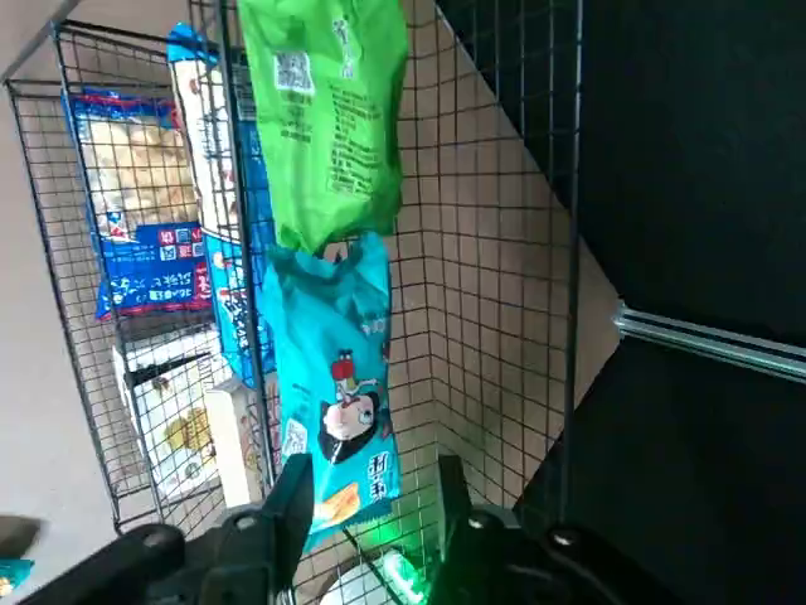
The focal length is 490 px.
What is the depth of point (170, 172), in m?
0.444
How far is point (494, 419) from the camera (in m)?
0.795
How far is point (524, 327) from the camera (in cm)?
79.3
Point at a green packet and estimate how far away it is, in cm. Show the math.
Position in the image: (325, 59)
Endpoints: (258, 126), (396, 126)
Size in the image = 396 − 258 = 138 px
True size ≈ 4.4 cm
Depth = focal length × true size / size in the image = 490 × 4.4 / 138 = 15.6 cm
